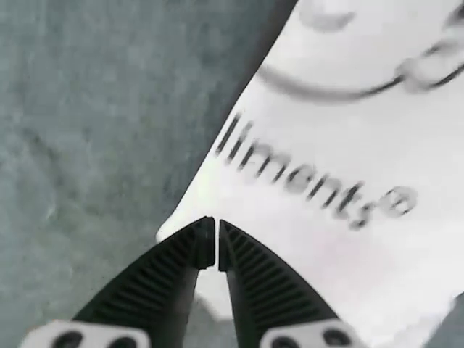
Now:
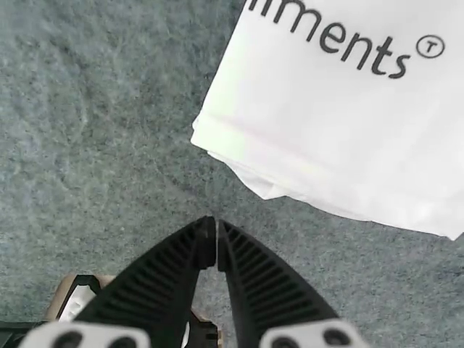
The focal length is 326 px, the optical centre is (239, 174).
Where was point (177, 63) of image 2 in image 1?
[151, 161]
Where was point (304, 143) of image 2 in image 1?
hidden
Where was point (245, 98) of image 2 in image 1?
hidden
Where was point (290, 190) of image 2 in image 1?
hidden
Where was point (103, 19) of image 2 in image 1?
[77, 116]
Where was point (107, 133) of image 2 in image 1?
[76, 218]
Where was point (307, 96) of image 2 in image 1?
[272, 230]
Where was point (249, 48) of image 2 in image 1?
[216, 185]
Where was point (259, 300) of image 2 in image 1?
on the gripper
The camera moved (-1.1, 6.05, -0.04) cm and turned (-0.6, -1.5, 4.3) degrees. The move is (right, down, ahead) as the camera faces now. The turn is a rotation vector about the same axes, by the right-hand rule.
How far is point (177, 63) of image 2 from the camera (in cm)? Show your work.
Match in image 1: (151, 161)
Lens distortion: small
Without the rotation = (151, 161) rotated by (0.6, 1.5, -4.3) degrees = (159, 164)
Parallax in y = 164 - 63 = 101 px
Pixels from centre = 164 - 174 = -10 px
Depth = (focal length × move down - pixels from centre × move ahead) / parallax = (326 × 6.05 - (-10) × (-0.04)) / 101 = (1972.3 - 0.4) / 101 = 1971.9 / 101 = 19.5 cm
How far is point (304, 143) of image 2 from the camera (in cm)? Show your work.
Match in image 1: hidden, so can't triangulate
Estimated depth ≈ 16.1 cm
